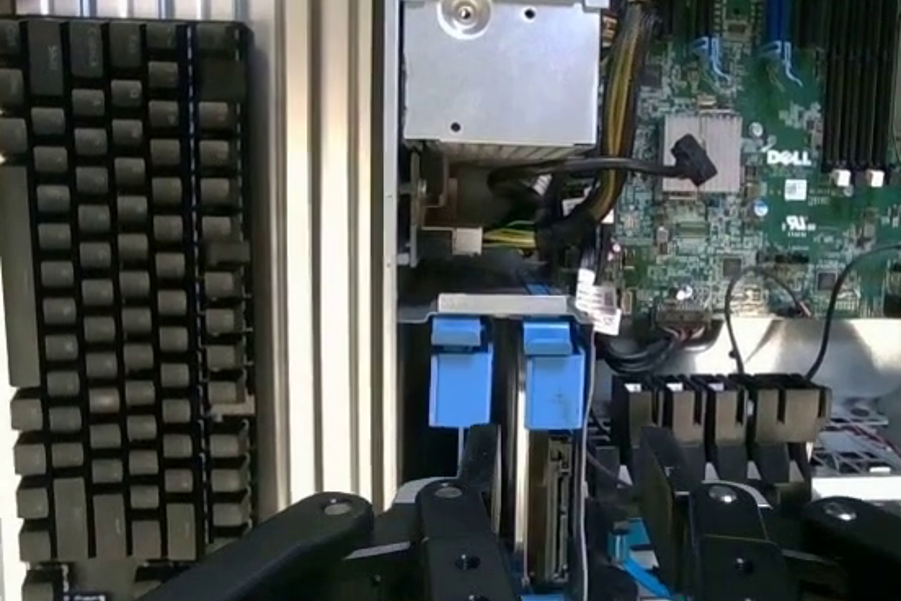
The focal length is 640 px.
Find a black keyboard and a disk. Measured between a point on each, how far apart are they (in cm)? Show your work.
Black keyboard: at (123, 306), depth ~ 33.1 cm
Disk: at (552, 495), depth ~ 23.6 cm
Gap across the image ~ 22.8 cm
Depth gap = 33.1 - 23.6 = 9.5 cm
Straight-line distance = sqrt(gap across the image**2 + depth gap**2) = sqrt(22.8**2 + 9.5**2) = 24.7 cm
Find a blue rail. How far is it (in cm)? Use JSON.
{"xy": [555, 374], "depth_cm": 22.4}
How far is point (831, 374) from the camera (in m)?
0.396
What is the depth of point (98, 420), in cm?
33.7
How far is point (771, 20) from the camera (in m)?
0.352
